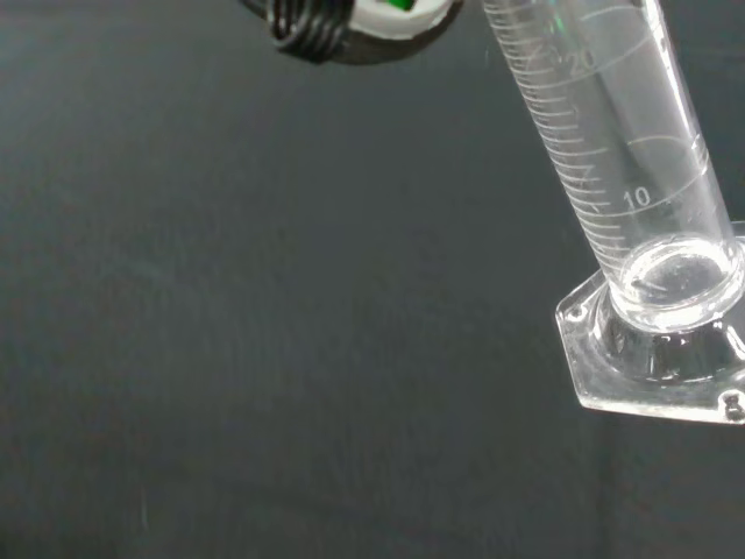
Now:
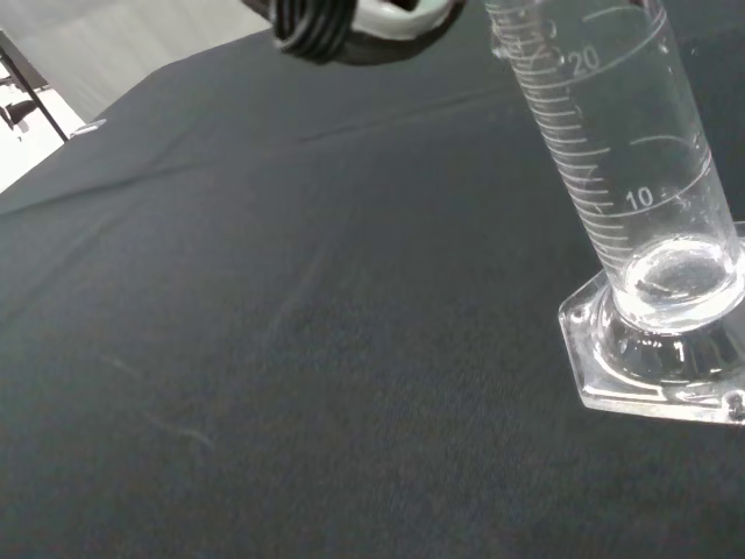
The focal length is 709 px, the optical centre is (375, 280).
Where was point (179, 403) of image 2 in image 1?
[139, 239]
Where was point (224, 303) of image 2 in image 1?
[173, 162]
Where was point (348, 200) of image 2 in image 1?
[290, 98]
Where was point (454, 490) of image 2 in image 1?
[370, 339]
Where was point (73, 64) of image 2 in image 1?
out of view
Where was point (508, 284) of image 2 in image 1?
[421, 205]
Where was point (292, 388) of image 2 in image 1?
[243, 247]
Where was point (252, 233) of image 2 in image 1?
[196, 103]
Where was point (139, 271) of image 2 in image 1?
[78, 110]
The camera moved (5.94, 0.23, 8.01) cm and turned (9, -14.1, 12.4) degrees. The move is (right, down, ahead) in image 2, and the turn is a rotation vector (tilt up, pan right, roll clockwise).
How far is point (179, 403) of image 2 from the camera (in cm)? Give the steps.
In image 1: (139, 239)
Lens distortion: small
Without the rotation = (139, 239) rotated by (-9, 14.1, -12.4) degrees = (328, 381)
Parallax in x = 328 - 179 = 149 px
Pixels from centre = 328 - 375 = -47 px
Depth = (focal length × move right - pixels from centre × move ahead) / parallax = (709 × 5.94 - (-47) × 8.01) / 149 = (4211.46 - (-376.47)) / 149 = 4587.93 / 149 = 30.8 cm
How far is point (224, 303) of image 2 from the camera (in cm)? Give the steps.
In image 1: (173, 162)
Lens distortion: small
Without the rotation = (173, 162) rotated by (-9, 14.1, -12.4) degrees = (345, 302)
Parallax in x = 345 - 224 = 121 px
Pixels from centre = 345 - 375 = -30 px
Depth = (focal length × move right - pixels from centre × move ahead) / parallax = (709 × 5.94 - (-30) × 8.01) / 121 = (4211.46 - (-240.3)) / 121 = 4451.76 / 121 = 36.8 cm
